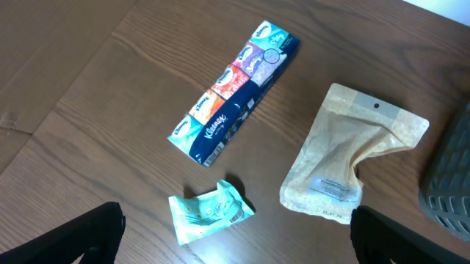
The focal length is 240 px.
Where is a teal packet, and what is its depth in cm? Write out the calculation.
Pixel: (211, 210)
Opposite edges: (173, 222), (242, 196)
Size in pixels = √((242 − 173)² + (222 − 196)²) = 74 px
Physical size ≈ 11.4 cm
Depth = focal length × physical size ÷ size in pixels = 240 × 11.4 ÷ 74 = 37.0 cm
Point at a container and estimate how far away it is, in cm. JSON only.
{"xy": [449, 182], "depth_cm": 30.6}
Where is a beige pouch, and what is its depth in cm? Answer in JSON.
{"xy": [352, 158], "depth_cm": 35.0}
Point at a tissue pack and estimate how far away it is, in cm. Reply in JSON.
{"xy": [235, 92], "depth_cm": 38.2}
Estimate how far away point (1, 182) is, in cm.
45.9
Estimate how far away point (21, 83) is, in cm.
41.5
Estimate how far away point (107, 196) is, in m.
0.429
